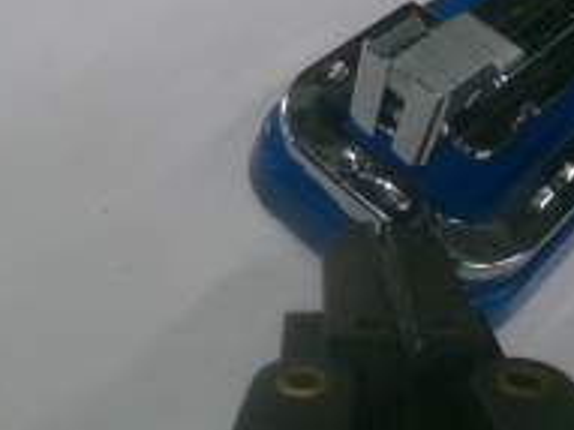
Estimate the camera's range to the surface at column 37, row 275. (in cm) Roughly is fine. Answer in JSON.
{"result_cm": 11}

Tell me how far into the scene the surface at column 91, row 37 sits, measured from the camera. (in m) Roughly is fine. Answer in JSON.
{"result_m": 0.15}

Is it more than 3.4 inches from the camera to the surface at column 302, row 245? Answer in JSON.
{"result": true}

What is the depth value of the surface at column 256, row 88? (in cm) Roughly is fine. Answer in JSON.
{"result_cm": 14}

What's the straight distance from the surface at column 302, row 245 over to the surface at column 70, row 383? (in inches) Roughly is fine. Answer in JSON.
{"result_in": 2}

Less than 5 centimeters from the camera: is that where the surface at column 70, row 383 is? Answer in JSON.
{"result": false}

